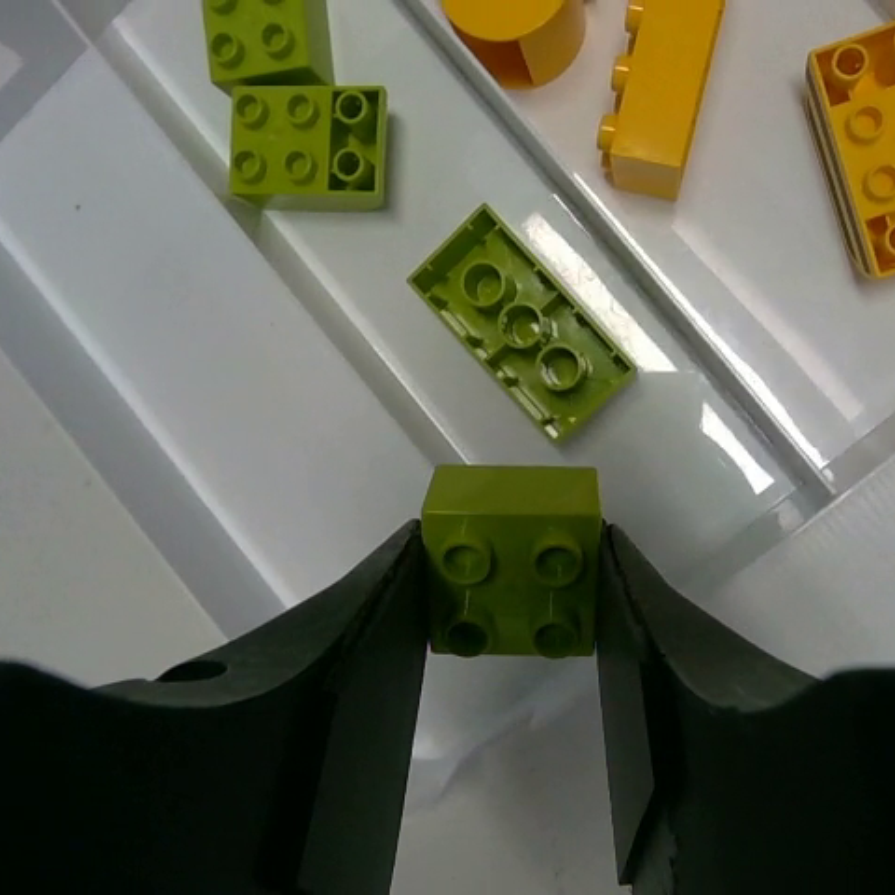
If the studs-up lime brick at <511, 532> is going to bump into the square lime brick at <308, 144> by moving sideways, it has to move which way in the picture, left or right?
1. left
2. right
1.
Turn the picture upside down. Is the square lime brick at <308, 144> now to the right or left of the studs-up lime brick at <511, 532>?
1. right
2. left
1.
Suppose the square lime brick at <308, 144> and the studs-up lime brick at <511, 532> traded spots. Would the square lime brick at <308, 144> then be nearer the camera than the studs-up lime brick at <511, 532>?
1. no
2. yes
2.
